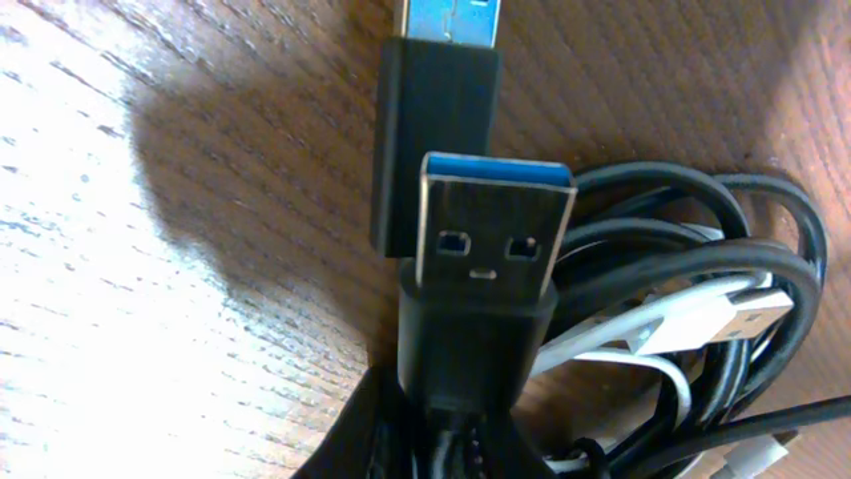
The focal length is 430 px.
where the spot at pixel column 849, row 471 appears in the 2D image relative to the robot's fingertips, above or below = below
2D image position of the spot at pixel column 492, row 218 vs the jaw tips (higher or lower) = higher
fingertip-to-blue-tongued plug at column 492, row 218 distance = 0.06 meters
